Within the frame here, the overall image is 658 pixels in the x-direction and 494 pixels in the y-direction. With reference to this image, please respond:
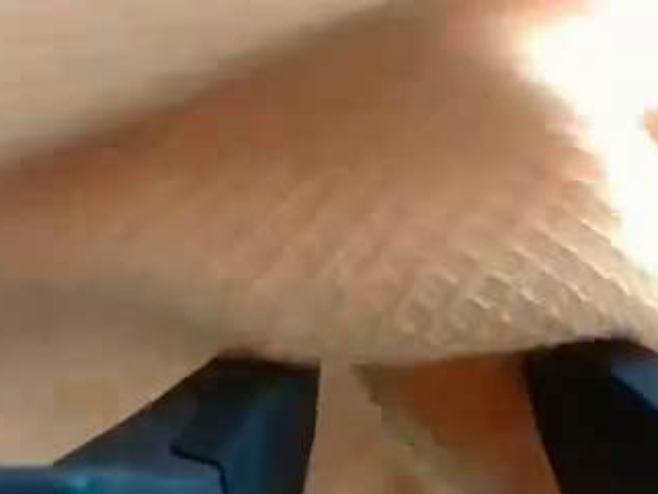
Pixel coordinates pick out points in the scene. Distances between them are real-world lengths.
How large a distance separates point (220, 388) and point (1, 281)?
6.0cm

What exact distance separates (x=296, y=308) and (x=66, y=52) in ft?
0.204

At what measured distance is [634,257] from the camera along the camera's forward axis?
0.082 meters

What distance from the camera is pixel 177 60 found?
11.6 cm

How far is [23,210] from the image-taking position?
11.4 centimetres

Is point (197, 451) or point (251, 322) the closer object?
point (197, 451)

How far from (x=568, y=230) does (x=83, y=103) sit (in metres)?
0.082

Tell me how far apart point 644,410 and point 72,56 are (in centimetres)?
10.2

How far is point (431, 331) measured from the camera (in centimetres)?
8.5

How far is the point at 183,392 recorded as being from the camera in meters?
0.074

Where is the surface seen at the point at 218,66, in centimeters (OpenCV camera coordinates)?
(-1.9, -3.2, 11.7)

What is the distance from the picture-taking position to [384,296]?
0.086 m

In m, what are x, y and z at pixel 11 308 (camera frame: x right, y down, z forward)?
(-0.053, 0.010, 0.116)

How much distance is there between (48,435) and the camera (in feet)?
0.388

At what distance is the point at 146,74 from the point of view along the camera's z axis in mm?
116

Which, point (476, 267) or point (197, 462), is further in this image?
point (476, 267)

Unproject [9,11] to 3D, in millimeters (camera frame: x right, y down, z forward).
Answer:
(-52, -39, 112)

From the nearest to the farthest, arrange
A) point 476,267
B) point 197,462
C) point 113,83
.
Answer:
point 197,462 → point 476,267 → point 113,83

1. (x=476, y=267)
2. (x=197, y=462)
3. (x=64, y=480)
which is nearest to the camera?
(x=64, y=480)

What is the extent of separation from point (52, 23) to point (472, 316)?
0.084 m

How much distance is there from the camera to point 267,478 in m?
0.074

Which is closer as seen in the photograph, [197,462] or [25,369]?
[197,462]
